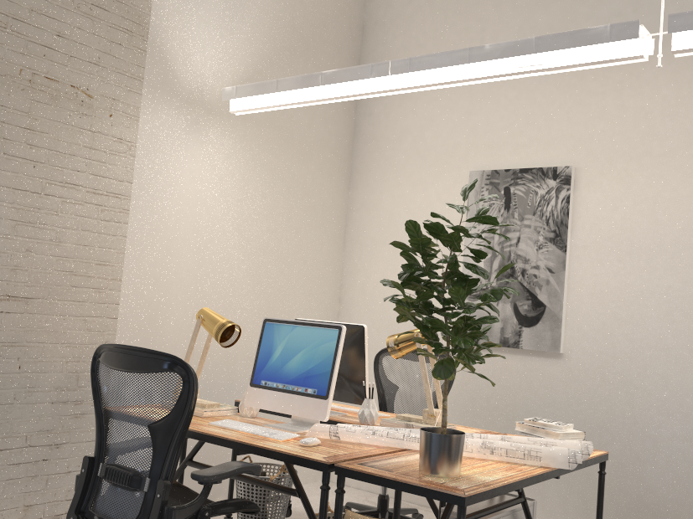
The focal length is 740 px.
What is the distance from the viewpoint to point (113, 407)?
2742mm

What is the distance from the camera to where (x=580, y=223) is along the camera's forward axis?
4646mm

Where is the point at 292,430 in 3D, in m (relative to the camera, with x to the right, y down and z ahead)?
(-0.24, 0.74, 3.23)

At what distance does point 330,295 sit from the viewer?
18.6 feet

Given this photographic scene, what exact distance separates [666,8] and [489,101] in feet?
4.06

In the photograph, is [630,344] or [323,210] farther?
[323,210]

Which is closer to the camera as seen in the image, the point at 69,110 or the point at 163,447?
the point at 163,447

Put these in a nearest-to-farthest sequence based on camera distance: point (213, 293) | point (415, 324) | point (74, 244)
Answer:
point (415, 324)
point (74, 244)
point (213, 293)

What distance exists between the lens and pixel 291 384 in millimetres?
3295

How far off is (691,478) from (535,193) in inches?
75.6

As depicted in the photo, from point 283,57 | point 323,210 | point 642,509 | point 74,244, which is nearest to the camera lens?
point 74,244

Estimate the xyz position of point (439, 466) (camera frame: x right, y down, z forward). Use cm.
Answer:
(32, 71, 255)

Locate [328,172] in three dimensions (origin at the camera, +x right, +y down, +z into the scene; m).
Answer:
(-0.14, -0.65, 5.60)

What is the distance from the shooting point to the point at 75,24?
155 inches

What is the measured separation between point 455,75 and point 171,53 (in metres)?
1.87

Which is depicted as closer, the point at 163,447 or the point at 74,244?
the point at 163,447

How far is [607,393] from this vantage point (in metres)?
4.43

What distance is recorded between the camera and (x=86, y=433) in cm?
405

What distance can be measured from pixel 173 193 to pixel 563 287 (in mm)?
2460

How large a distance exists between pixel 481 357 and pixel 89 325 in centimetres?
236

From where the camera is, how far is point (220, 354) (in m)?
4.80

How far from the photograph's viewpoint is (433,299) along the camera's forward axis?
5237 millimetres

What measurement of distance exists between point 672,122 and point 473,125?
52.6 inches
